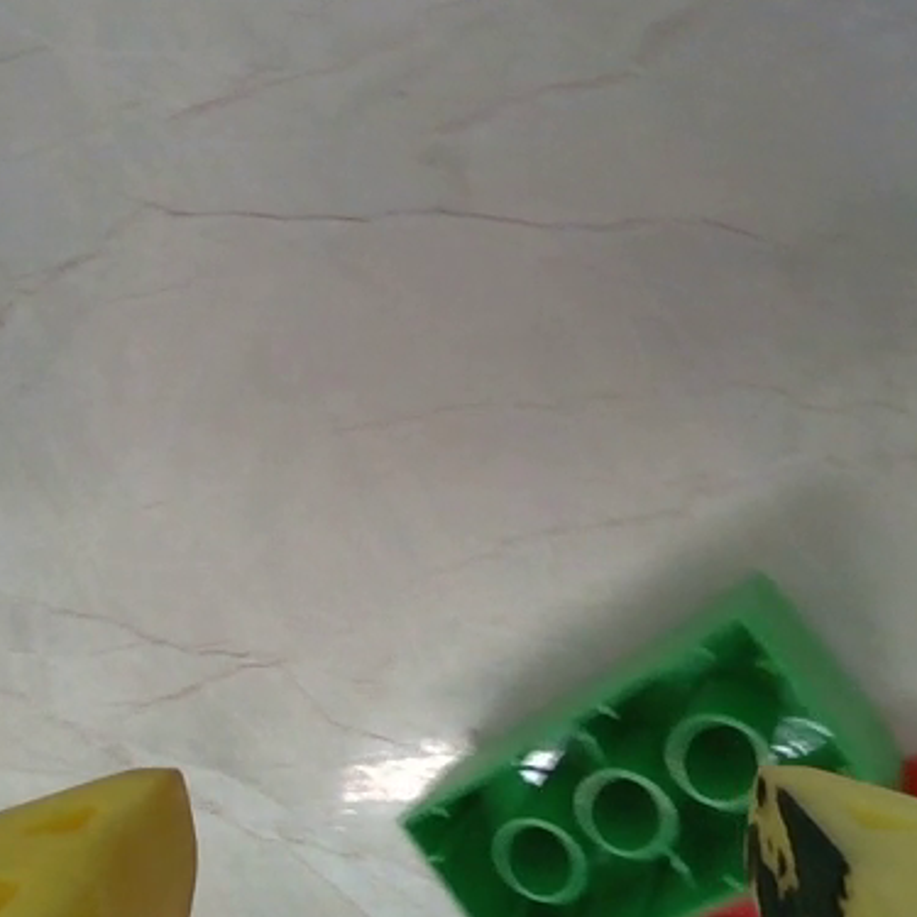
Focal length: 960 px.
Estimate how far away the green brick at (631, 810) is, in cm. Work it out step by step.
Actual span ≈ 6.6 cm
Edge pixels: (467, 915), (844, 675)
Span in the image = √((844 - 467)² + (915 - 675)²) = 447 px
Distance = focal length × actual span / span in the image = 960 × 6.6 / 447 = 14.2 cm
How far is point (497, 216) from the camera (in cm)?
14.6
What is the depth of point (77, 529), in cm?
19.3
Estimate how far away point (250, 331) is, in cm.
16.8
